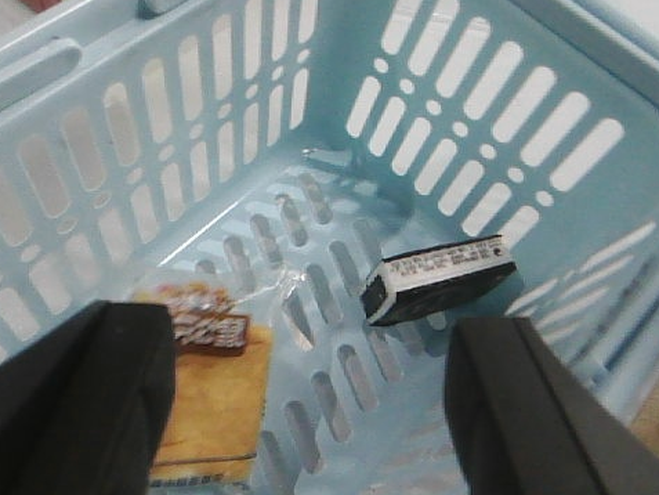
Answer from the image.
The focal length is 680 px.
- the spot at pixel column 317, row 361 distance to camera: 38.5 cm
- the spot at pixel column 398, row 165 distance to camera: 41.5 cm
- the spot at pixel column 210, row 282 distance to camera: 37.4 cm
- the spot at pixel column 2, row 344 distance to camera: 33.3 cm
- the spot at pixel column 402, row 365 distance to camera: 39.1 cm
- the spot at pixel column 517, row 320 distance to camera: 11.1 cm
